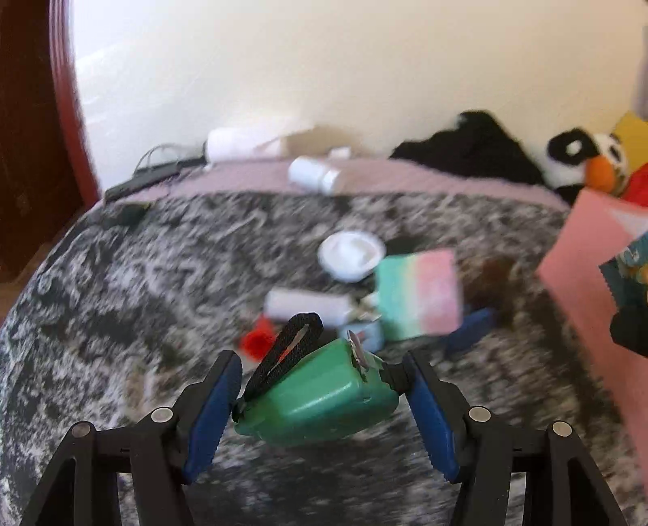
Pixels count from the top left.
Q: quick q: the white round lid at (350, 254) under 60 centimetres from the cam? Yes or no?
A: Yes
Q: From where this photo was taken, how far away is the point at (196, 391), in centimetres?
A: ~7.9 centimetres
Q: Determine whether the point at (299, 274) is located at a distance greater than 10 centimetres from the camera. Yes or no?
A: Yes
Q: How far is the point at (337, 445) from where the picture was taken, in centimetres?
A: ~16.7 centimetres
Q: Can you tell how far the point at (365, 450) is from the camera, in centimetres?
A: ~16.3 centimetres
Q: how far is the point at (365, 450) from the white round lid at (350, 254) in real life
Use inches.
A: ~7.1 inches
